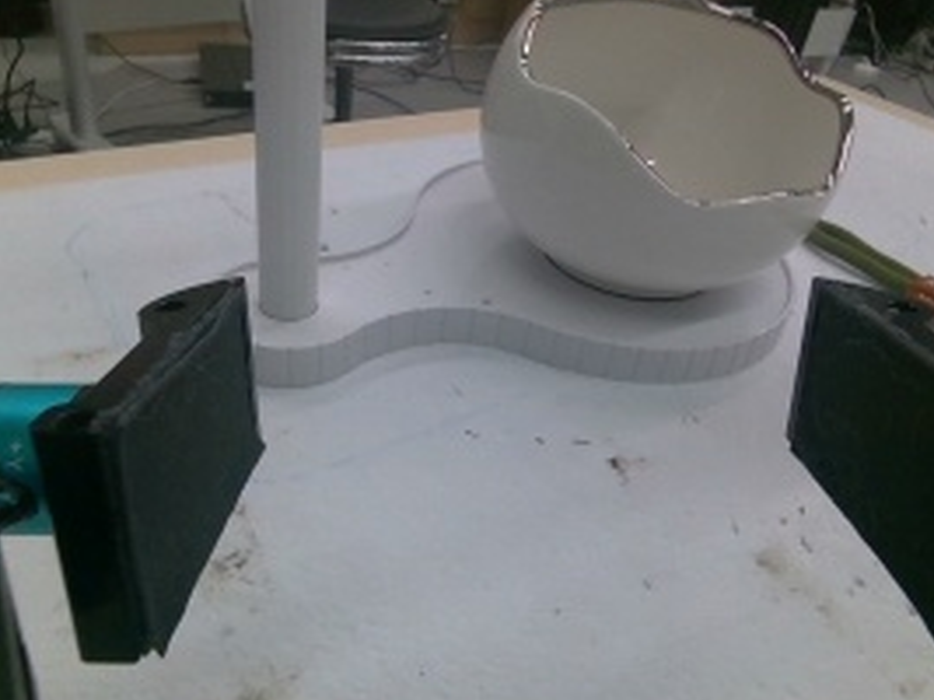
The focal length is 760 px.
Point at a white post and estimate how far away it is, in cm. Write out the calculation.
Pixel: (281, 78)
Opposite edges: (257, 110), (323, 110)
Size in pixels = 323 - 257 = 66 px
Real size ≈ 1.9 cm
Distance = focal length × real size / size in pixels = 760 × 1.9 / 66 = 21.9 cm
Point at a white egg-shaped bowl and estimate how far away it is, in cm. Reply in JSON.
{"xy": [666, 134], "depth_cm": 34.4}
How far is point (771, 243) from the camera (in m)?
0.265
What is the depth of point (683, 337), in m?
0.282
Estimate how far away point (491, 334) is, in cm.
28.2
